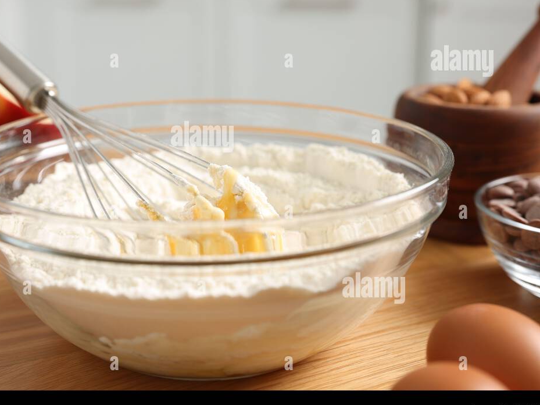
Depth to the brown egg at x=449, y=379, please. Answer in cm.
48.3cm
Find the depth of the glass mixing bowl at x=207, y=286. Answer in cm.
51.6cm
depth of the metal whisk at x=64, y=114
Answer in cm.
59.9cm
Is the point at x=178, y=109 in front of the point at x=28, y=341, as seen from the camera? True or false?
false
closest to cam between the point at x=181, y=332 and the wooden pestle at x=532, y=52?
the point at x=181, y=332
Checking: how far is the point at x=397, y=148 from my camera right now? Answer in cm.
64.8cm
